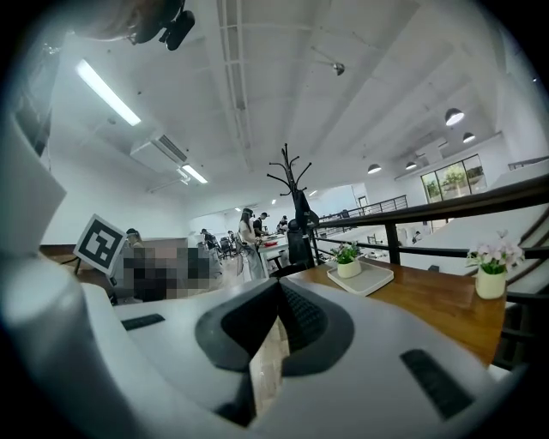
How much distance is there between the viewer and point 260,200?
15.503 feet

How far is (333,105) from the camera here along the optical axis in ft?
7.858

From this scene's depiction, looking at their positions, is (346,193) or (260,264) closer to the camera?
(260,264)

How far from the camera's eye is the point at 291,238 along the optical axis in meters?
2.019

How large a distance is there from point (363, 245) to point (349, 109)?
352.8cm

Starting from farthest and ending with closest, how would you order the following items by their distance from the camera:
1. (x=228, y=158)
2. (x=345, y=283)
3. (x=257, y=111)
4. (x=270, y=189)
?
(x=270, y=189) → (x=228, y=158) → (x=257, y=111) → (x=345, y=283)

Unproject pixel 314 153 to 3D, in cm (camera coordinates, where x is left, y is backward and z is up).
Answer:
(-132.9, -430.5, 226.5)

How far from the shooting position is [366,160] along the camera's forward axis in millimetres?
4401

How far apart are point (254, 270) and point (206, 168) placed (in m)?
3.399

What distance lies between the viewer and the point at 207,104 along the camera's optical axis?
1.731 metres

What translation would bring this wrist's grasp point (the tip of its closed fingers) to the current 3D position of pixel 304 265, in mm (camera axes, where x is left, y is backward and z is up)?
(-331, -1349, -535)

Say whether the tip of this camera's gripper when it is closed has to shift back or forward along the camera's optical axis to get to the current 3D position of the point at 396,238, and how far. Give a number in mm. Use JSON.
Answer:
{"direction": "forward", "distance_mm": 504}

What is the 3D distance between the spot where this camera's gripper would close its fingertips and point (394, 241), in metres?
0.880

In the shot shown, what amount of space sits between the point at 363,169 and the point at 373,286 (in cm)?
546.9

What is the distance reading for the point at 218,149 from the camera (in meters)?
3.082

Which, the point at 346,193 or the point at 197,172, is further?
the point at 346,193

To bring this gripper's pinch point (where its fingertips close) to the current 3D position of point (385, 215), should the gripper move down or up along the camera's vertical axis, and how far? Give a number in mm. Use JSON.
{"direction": "up", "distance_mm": 54}

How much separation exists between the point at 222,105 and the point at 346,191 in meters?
4.989

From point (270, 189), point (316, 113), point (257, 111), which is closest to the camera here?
point (257, 111)

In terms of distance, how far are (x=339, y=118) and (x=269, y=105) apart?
1957 millimetres

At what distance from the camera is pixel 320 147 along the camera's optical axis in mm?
4055

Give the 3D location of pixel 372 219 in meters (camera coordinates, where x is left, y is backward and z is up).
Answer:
(-0.640, -0.756, -0.028)

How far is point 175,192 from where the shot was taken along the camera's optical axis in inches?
161.47

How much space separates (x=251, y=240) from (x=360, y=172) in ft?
15.841

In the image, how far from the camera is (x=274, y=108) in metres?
2.356

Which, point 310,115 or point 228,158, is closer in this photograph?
point 310,115

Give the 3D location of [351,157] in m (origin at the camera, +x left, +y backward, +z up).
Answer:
(-2.862, -4.379, 2.271)
